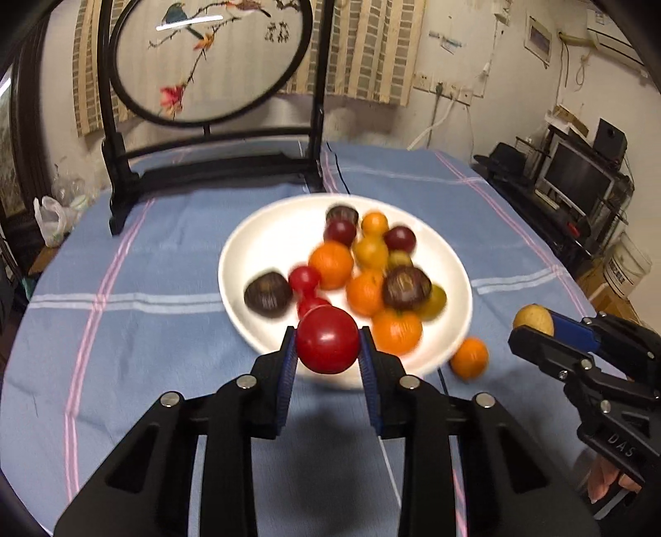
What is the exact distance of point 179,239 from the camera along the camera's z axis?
294mm

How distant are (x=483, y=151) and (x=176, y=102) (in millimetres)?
1437

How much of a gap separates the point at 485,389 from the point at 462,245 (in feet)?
0.740

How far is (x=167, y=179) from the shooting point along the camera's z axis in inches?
13.33

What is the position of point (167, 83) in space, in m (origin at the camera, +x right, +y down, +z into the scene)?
(-0.225, -0.267, 0.230)

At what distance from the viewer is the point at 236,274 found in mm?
237

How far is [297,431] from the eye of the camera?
0.162 m

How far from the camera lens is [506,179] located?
2.991 ft

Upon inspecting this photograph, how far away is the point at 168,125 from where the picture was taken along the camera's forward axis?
274mm

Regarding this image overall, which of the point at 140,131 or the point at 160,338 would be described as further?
the point at 140,131

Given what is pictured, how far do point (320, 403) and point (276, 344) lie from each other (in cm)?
6.0

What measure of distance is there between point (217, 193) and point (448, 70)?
1.186 m

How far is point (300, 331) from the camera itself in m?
0.112

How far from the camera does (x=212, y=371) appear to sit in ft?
0.611

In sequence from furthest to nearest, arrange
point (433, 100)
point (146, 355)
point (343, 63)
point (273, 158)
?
1. point (433, 100)
2. point (343, 63)
3. point (273, 158)
4. point (146, 355)

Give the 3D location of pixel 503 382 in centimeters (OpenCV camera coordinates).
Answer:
(17.9, 11.1, 19.3)

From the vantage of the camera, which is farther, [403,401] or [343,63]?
[343,63]

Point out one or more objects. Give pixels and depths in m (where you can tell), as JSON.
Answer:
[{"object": "orange fruit", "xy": [469, 357], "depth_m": 0.185}, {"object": "white plate", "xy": [264, 231], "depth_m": 0.290}, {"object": "monitor", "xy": [578, 173]}, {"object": "black-framed round embroidered screen", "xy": [206, 62]}, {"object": "red fruit", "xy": [328, 340], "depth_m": 0.105}]
